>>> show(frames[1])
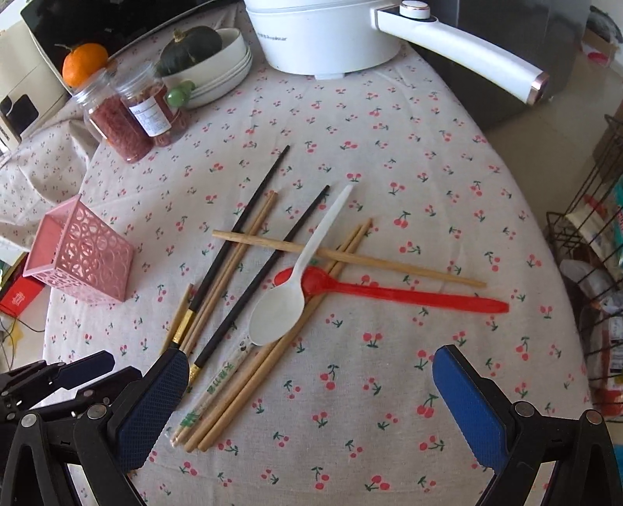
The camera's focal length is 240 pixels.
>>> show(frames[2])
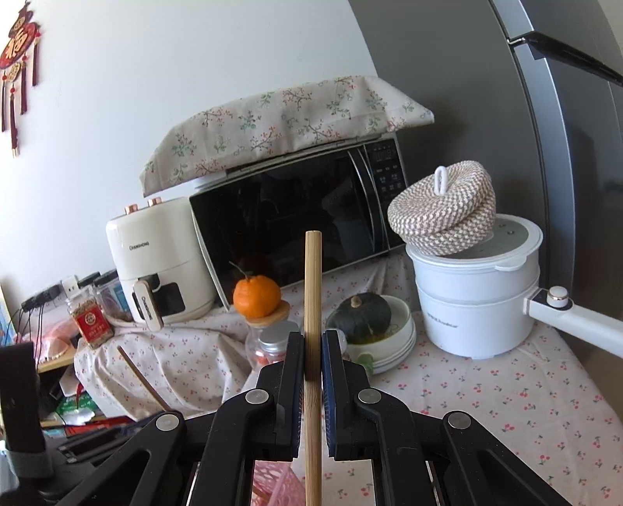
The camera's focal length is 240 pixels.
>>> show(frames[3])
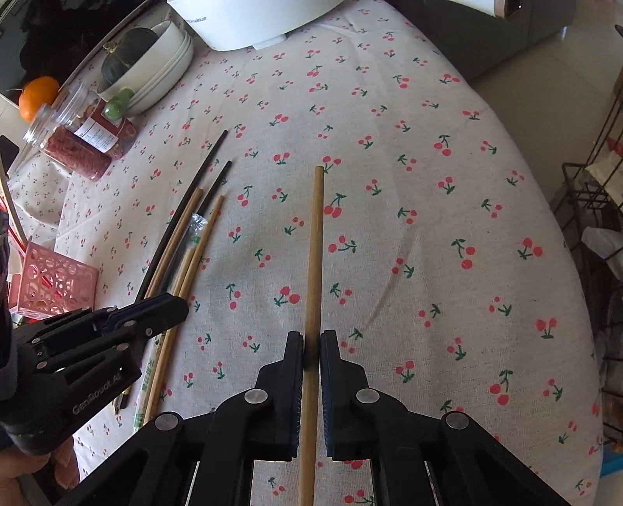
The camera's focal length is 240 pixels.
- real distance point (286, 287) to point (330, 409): 0.11 m
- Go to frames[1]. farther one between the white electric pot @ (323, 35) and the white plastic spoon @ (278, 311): The white electric pot
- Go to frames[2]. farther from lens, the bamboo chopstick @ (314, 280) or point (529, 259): Point (529, 259)
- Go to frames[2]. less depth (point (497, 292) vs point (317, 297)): Point (317, 297)
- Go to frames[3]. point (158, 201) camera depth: 0.26 m
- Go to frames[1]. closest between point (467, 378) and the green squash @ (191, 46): Point (467, 378)
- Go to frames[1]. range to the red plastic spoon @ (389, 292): 0.21 m
